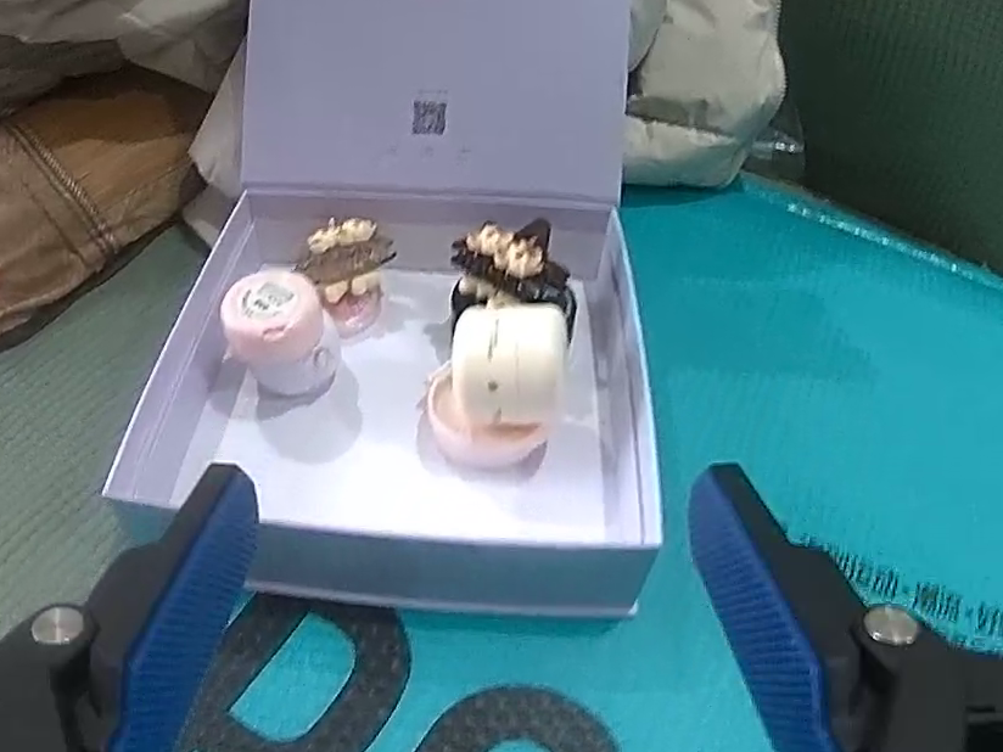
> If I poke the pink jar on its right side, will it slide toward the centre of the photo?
No
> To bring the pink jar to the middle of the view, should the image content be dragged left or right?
Right
